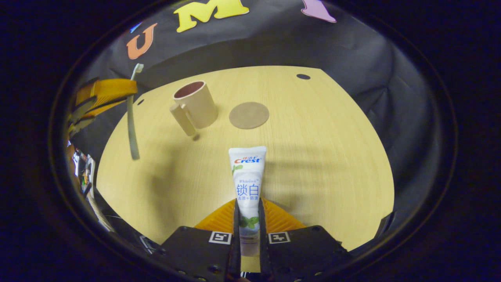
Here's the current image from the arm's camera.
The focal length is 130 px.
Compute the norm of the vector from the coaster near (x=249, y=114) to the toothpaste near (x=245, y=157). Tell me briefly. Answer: Close to 16.7 cm.
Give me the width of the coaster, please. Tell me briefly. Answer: About 9.3 cm.
